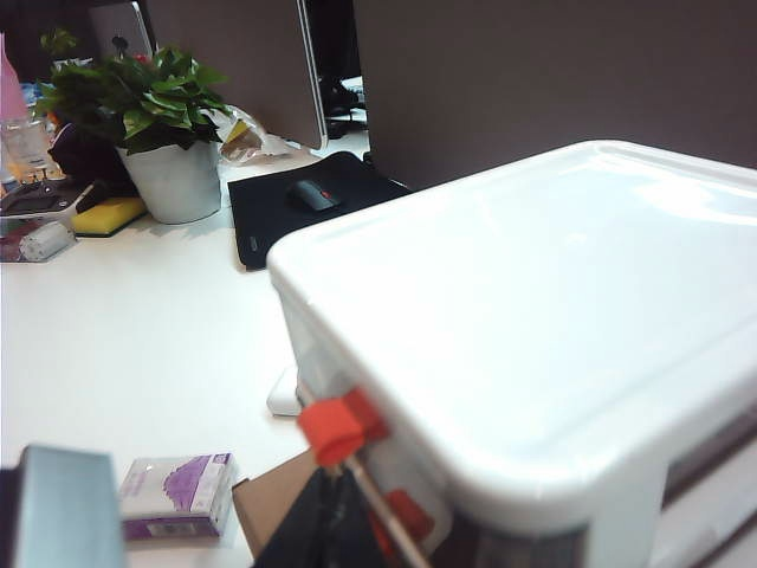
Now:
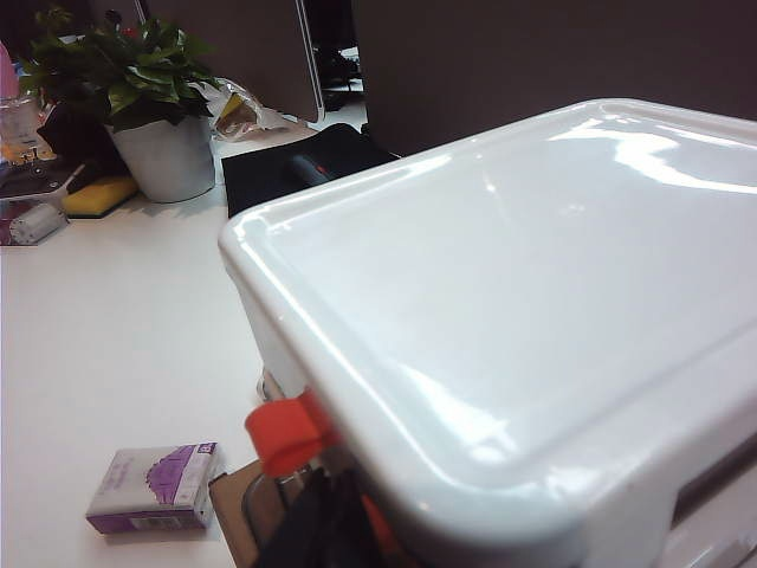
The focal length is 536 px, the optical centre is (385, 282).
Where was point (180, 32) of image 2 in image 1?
[193, 62]
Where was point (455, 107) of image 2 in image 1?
[457, 138]
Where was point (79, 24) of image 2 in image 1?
[84, 48]
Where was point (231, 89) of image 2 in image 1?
[237, 116]
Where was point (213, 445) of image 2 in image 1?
[227, 456]
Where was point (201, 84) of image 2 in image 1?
[212, 111]
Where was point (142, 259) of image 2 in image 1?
[151, 278]
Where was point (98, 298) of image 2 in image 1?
[108, 315]
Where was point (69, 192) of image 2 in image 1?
[78, 211]
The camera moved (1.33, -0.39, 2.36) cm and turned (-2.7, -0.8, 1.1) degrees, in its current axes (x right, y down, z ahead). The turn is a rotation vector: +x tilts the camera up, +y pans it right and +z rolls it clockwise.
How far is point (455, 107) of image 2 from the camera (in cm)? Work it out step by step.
Same point in image 1: (457, 138)
Lens distortion: small
Without the rotation = (457, 138) rotated by (2.7, 0.8, -1.1) degrees = (463, 109)
Shift in x = 463 - 455 = 8 px, too small to triangulate
Depth ≈ 72.1 cm
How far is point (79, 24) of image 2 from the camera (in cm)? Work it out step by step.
Same point in image 1: (84, 48)
Lens distortion: small
Without the rotation = (84, 48) rotated by (2.7, 0.8, -1.1) degrees = (83, 25)
Shift in x = 83 - 79 = 4 px, too small to triangulate
Depth ≈ 283.6 cm
